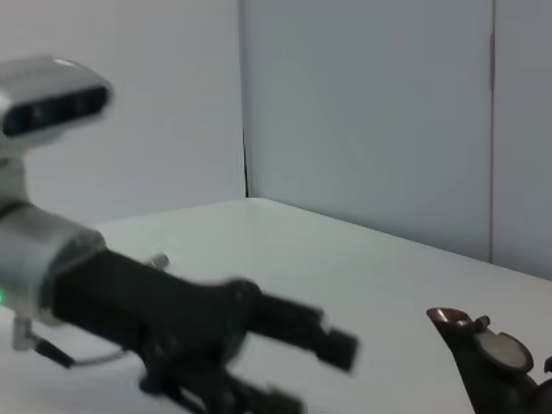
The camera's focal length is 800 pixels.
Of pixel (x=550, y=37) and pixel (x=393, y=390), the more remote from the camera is pixel (x=550, y=37).
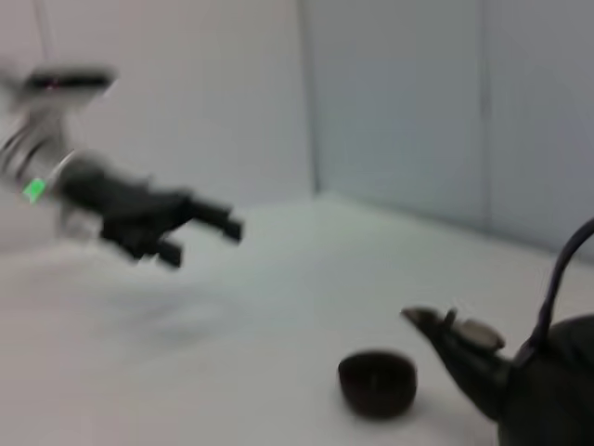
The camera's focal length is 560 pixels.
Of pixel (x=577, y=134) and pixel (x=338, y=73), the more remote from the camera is pixel (x=338, y=73).
